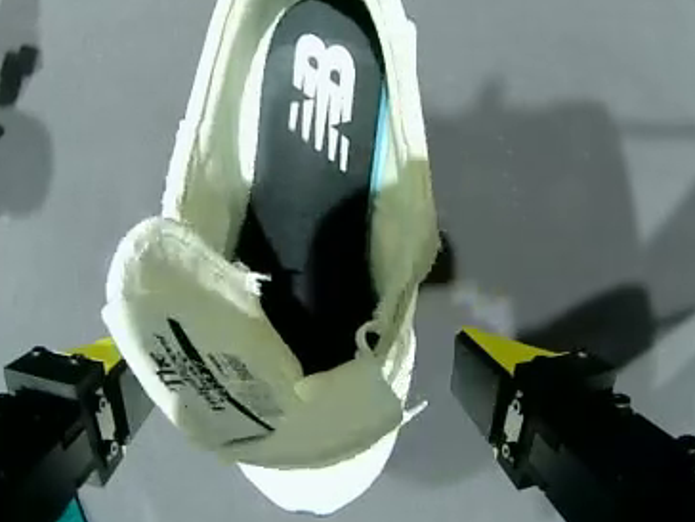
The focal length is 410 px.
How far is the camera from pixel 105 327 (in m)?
0.232

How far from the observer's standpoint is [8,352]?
0.242 m

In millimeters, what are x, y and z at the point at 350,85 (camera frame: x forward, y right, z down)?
(160, 2, -74)

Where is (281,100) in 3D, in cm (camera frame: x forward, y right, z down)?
(16.4, -2.9, -6.9)

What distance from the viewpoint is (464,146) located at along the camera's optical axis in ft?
0.685

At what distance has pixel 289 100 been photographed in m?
0.164

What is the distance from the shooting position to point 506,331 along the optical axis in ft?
0.744

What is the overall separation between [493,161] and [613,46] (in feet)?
0.406

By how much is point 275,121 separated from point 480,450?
0.779ft

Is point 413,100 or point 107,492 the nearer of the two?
point 413,100

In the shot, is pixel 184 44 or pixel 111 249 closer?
pixel 184 44

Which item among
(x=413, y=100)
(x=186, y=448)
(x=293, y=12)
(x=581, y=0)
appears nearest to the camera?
(x=413, y=100)

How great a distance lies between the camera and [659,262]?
8.61 inches

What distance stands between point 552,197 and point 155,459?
1.045 ft

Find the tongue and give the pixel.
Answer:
(197, 354)

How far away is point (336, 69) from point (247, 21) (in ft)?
0.145

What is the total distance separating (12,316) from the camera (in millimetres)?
235

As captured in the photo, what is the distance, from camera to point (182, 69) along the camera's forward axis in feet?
0.667
